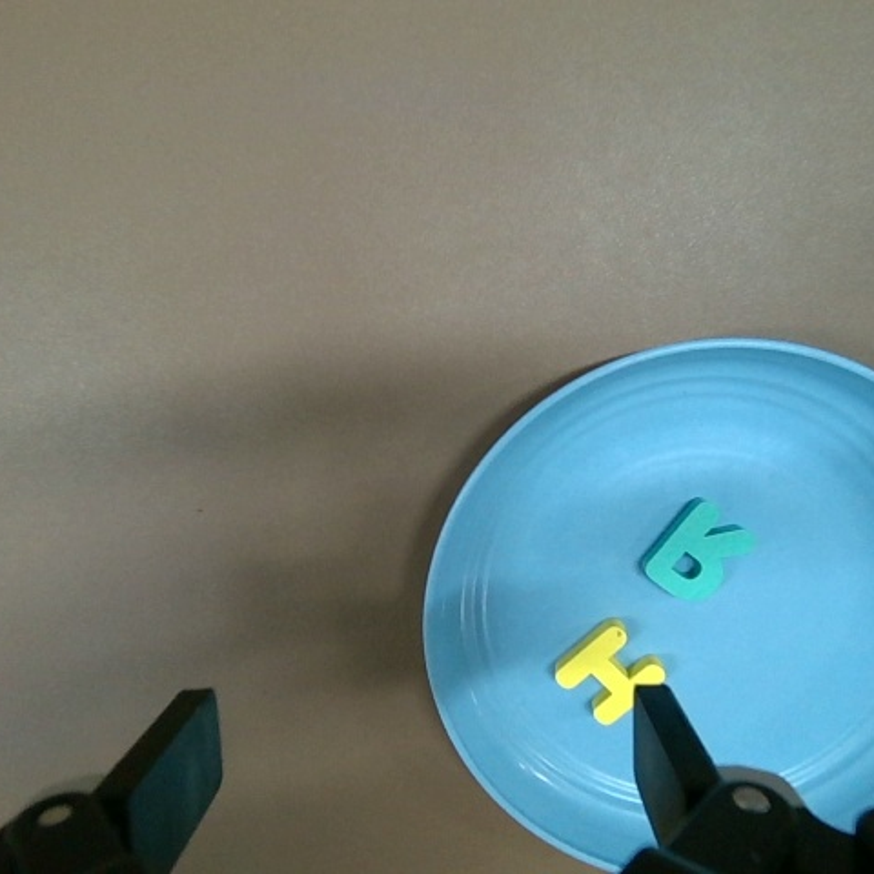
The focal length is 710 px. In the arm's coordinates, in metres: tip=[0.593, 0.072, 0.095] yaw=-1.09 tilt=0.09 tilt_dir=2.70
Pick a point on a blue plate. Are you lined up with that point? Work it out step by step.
Blue plate: pixel (833, 547)
Where the gripper would land: (456, 576)
Error right in the picture ≈ 0.132 m
Error up in the picture ≈ 0.006 m
Picture right, in the arm's axes = (cos(yaw), sin(yaw)) = (cos(-1.09), sin(-1.09)) = (0.462, -0.887)
Picture up, in the arm's axes = (-sin(yaw), cos(yaw)) = (0.887, 0.462)
Move = error right × picture right + error up × picture up = 0.132 × (0.462, -0.887) + 0.006 × (0.887, 0.462) = (0.066, -0.114) m
New position = tip + move = (0.593, 0.072) + (0.066, -0.114) = (0.659, -0.042) m
Distance to move = √(0.066² + (-0.114)²) = 0.132 m
Lined up (within 0.02 m)? 0.132 ≥ 0.02, so no
